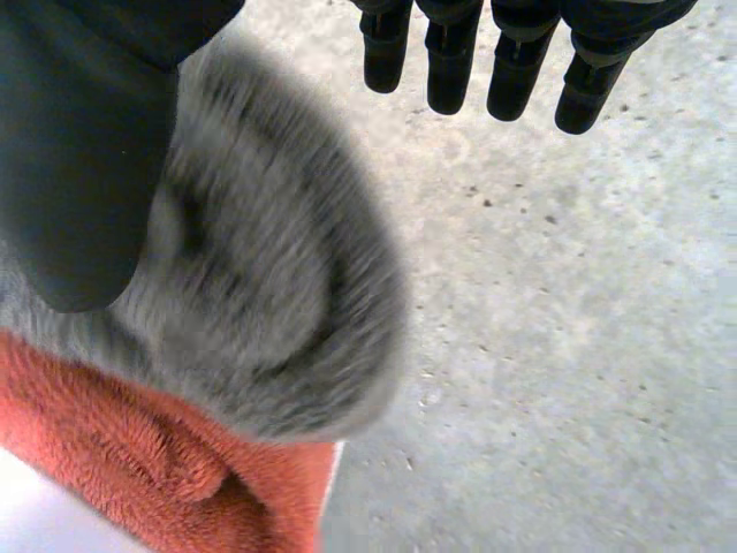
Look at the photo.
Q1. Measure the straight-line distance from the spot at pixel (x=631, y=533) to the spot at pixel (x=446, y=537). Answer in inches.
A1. 8.8 in

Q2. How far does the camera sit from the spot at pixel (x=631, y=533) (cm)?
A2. 54.6 cm

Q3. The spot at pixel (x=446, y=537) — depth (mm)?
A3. 573 mm

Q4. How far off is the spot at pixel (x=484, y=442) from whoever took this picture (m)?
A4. 0.553 m

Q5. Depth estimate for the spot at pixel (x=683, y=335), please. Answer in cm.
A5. 51.5 cm

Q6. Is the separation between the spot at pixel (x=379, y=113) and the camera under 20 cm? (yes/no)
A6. no

